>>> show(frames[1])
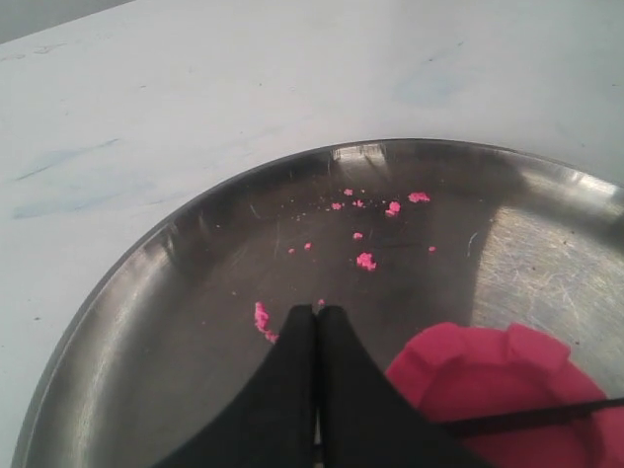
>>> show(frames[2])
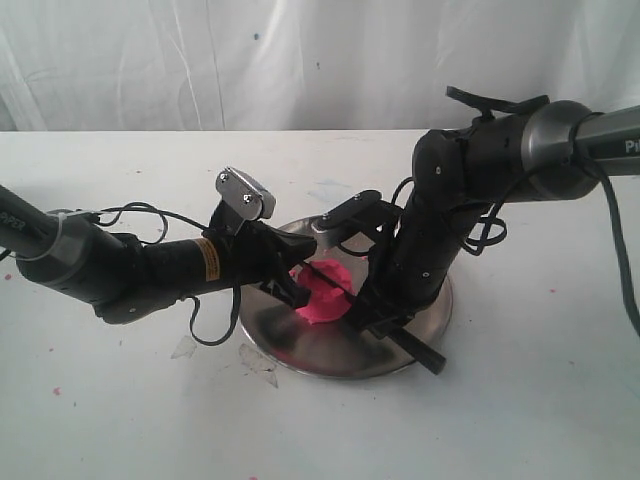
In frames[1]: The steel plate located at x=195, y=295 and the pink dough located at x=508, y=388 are 11.4 cm apart.
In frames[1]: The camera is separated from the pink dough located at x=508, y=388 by 12.8 cm.
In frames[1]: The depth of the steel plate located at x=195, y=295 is 18.8 cm.
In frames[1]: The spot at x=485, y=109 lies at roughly 30.1 cm from the camera.
